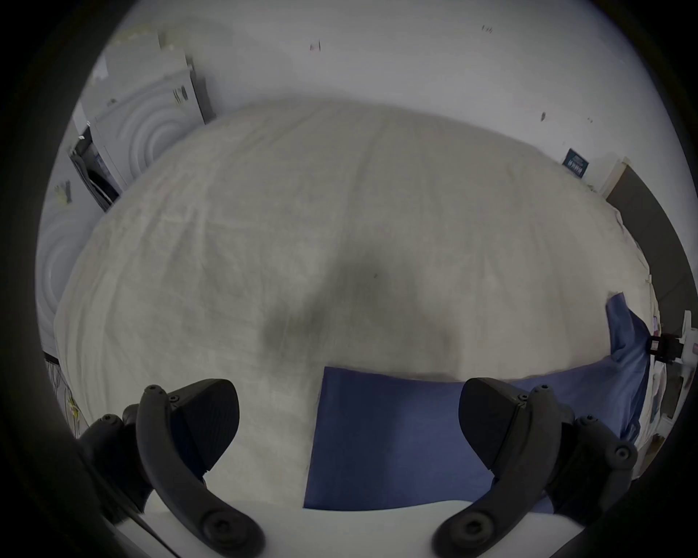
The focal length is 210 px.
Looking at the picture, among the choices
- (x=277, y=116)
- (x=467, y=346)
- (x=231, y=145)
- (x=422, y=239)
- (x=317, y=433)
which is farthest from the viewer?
(x=277, y=116)

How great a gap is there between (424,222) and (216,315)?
245mm

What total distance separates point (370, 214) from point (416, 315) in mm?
127

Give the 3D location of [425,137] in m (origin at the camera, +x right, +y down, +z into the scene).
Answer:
(0.176, -0.331, 0.383)

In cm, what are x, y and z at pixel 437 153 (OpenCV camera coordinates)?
(17.3, -24.9, 33.4)

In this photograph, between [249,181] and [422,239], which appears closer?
[422,239]

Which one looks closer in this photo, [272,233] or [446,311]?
[446,311]

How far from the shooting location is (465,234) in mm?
220

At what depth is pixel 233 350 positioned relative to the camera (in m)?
0.15

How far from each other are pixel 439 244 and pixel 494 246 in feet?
0.27

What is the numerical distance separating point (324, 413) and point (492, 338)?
6.46 inches

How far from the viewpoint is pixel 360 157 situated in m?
0.31

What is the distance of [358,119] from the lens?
1.434ft

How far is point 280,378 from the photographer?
0.480ft

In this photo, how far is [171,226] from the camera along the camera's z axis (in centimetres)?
23.3

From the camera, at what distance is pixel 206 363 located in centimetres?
14.7

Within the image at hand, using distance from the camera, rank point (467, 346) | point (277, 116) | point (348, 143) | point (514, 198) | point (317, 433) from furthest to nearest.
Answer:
point (277, 116) > point (348, 143) > point (514, 198) > point (467, 346) > point (317, 433)

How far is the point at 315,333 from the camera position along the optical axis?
16.5cm

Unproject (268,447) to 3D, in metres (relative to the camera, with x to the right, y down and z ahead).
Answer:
(-0.064, 0.131, 0.118)

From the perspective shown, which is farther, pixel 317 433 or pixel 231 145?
pixel 231 145

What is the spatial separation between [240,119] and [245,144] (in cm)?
32.1

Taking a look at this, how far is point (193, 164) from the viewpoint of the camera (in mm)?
338

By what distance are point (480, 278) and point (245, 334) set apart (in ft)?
0.78
